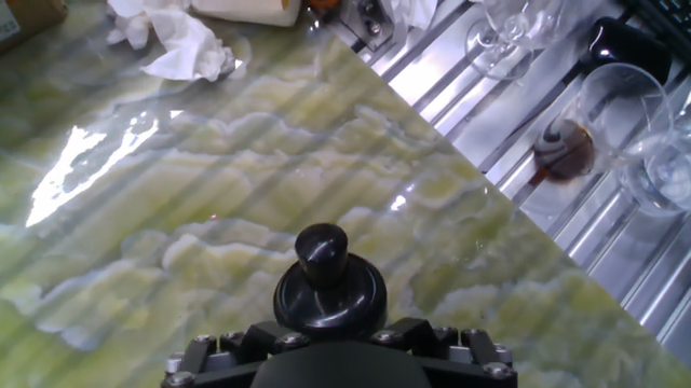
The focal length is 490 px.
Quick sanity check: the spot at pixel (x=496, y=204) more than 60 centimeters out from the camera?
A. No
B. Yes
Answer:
A
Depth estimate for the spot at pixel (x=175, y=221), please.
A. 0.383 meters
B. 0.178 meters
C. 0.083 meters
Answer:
A
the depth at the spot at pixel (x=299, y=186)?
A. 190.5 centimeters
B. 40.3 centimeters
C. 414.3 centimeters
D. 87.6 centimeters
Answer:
B
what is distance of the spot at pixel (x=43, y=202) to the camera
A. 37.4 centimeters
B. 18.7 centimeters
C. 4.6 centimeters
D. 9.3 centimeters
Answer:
A
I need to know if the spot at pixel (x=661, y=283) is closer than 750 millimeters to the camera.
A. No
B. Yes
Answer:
B
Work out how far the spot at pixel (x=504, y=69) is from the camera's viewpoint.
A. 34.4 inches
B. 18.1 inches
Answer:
B
